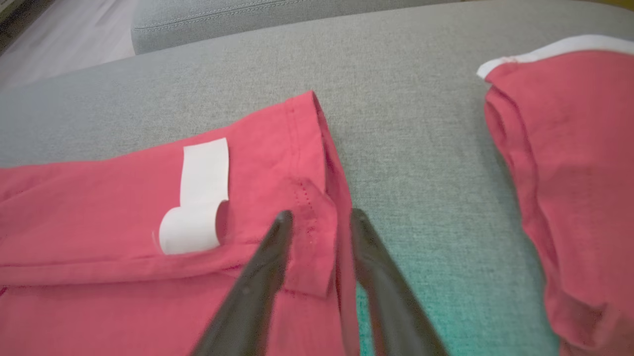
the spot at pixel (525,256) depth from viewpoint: 105 mm
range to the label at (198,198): 123 mm
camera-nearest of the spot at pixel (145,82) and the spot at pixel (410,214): The spot at pixel (410,214)
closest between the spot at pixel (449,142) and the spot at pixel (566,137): The spot at pixel (566,137)
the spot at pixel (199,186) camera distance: 125 mm
